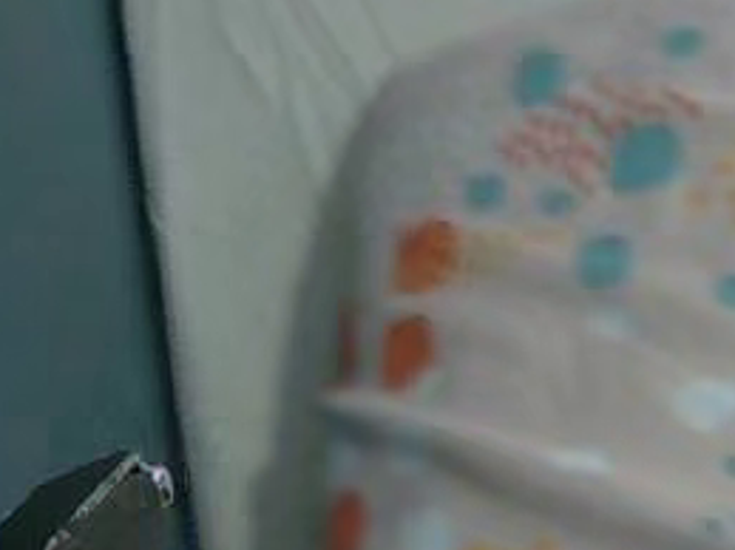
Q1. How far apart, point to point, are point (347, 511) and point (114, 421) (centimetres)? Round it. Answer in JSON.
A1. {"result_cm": 16}

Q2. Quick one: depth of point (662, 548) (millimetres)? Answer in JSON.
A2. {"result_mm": 282}

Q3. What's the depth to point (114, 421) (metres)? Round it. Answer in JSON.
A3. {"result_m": 0.47}

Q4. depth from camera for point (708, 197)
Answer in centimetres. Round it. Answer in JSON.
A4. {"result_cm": 35}

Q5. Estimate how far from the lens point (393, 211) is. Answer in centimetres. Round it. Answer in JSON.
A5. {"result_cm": 42}

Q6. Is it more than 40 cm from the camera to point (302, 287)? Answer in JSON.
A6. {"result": true}

